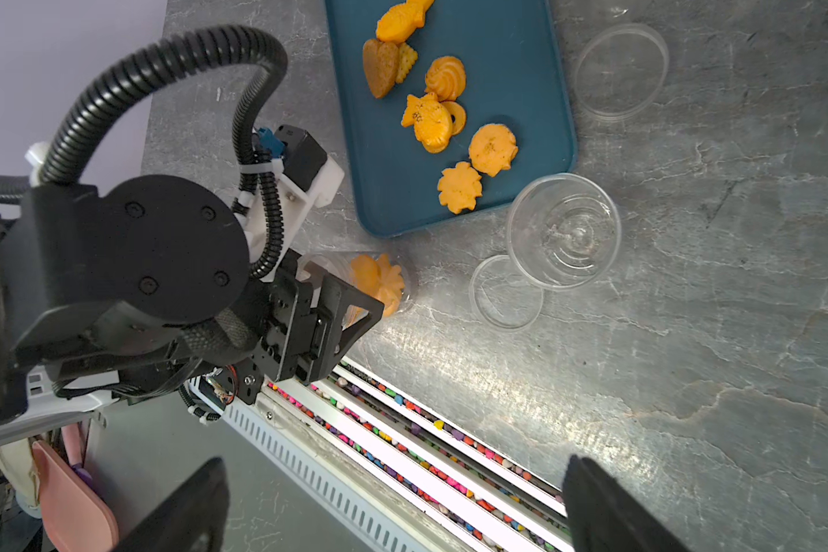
<question>I want to know how far the blue tray seen at (487,25) is from the lid seen at (625,57). Give it in inches. Return JSON.</question>
<answer>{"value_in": 4.8}</answer>
<question>Quick check: the lid seen at (625,57) wider than 4.9 in? Return JSON.</question>
<answer>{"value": false}</answer>
<question>depth from camera for the blue tray
Give it in inches. Return JSON.</question>
<answer>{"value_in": 14.0}</answer>
<question>the depth at the lid seen at (625,57), in inches? Return JSON.</question>
<answer>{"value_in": 12.0}</answer>
